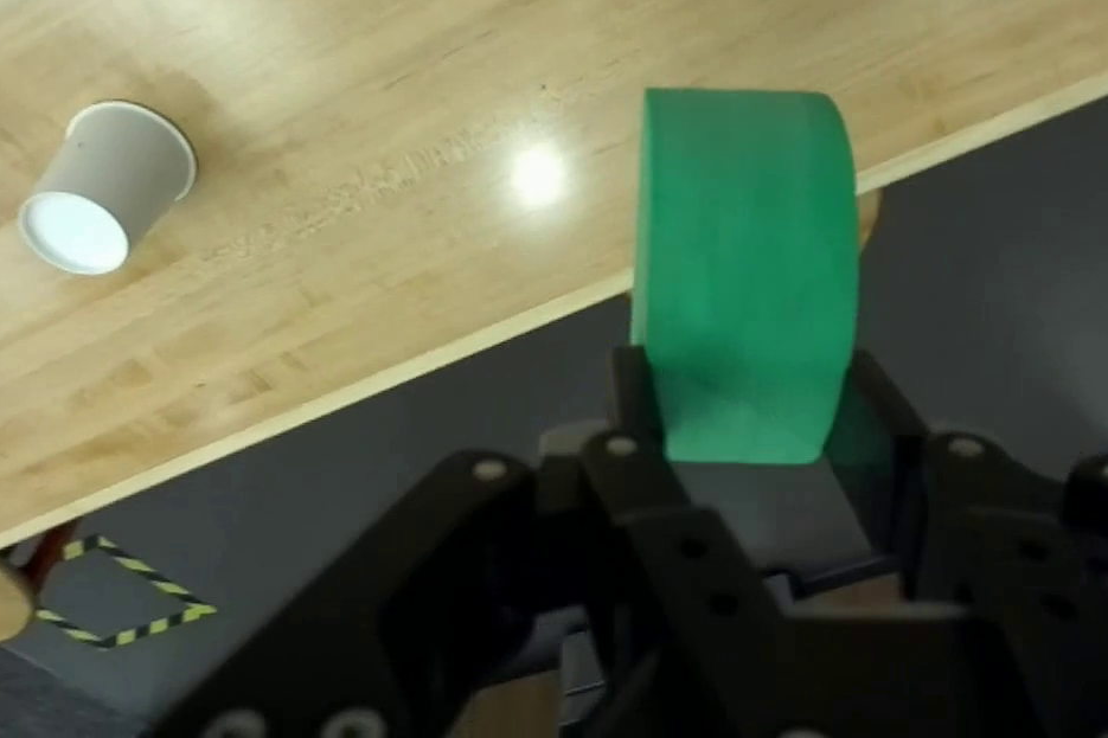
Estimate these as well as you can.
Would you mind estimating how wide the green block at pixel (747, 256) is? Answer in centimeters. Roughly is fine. 4 centimeters.
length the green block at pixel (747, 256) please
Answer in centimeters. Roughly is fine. 7 centimeters.
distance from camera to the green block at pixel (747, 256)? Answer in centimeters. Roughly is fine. 15 centimeters.
